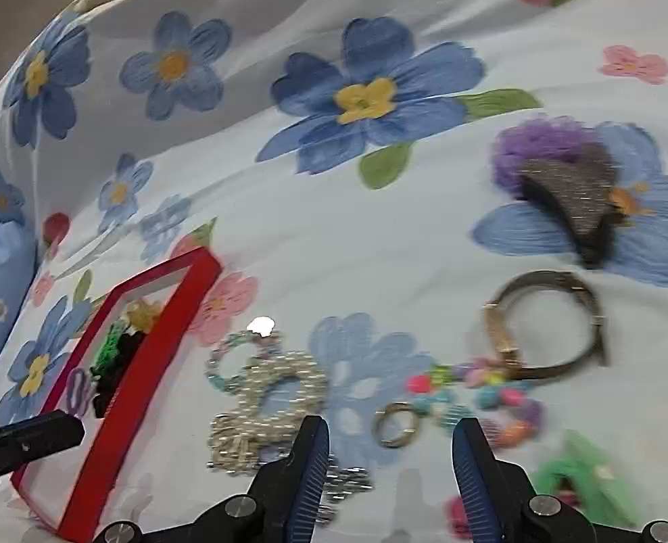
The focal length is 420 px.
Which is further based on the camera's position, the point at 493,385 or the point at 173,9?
the point at 173,9

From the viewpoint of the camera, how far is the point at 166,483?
233mm

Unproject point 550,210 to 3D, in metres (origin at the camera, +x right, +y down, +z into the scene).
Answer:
(0.136, -0.042, 0.239)

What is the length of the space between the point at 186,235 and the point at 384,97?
289mm

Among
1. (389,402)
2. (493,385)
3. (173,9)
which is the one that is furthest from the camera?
(173,9)

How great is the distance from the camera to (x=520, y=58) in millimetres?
396

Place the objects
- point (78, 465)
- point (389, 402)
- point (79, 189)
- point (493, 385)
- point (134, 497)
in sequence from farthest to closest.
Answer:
point (79, 189) > point (78, 465) > point (134, 497) > point (389, 402) > point (493, 385)

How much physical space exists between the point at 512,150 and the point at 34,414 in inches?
24.20

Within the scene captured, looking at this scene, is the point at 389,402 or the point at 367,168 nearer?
the point at 389,402

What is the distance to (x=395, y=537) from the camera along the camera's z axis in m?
0.15

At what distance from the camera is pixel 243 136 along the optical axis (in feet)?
1.83

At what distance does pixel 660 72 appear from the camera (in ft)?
0.98

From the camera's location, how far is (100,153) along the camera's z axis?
2.049 feet

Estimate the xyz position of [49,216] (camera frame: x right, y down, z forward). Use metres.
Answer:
(-0.599, -0.133, 0.721)

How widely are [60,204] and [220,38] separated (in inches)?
18.29

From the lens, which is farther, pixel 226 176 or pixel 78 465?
pixel 226 176

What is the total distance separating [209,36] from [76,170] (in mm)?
355

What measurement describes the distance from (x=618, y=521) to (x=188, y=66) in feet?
2.16

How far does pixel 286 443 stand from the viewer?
212 millimetres

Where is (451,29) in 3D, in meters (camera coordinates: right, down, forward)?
(0.137, -0.312, 0.449)

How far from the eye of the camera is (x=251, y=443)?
0.727 ft

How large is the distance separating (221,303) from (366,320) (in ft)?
0.51

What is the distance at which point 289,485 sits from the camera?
3.33 inches
